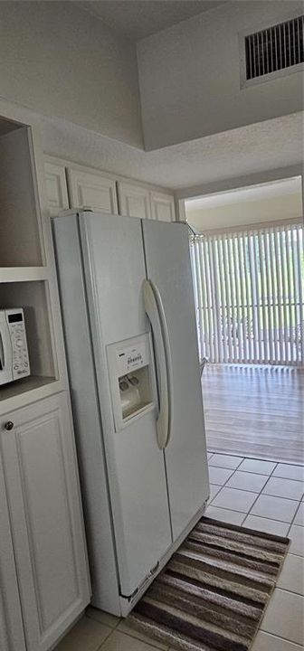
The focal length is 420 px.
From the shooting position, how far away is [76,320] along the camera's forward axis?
1706 mm

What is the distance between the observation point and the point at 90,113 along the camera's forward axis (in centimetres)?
193

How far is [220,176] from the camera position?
316cm

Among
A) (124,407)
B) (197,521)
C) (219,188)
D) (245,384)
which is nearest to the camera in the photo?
(124,407)

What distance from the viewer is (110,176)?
2637mm

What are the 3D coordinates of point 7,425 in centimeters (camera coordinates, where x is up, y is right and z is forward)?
(-34, -50, 144)

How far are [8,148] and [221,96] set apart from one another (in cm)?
112

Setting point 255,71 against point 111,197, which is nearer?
point 255,71

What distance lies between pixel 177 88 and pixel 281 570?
252cm

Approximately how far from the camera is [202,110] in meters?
2.17

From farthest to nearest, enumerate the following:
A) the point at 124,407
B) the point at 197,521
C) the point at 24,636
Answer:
the point at 197,521 > the point at 124,407 > the point at 24,636

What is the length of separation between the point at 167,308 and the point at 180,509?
1.07 meters

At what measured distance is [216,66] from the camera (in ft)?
6.87

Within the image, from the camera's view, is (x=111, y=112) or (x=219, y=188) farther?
(x=219, y=188)

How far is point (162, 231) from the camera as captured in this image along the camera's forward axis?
210 cm

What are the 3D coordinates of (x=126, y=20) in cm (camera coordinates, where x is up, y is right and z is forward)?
(148, -12, 202)

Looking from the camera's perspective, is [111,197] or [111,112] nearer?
[111,112]

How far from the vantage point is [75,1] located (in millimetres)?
1836

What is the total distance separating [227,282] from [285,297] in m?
0.91

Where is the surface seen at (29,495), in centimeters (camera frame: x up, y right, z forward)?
(-62, -45, 152)

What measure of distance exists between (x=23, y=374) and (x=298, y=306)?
510cm

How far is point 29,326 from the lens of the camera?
177cm

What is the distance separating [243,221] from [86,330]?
527cm
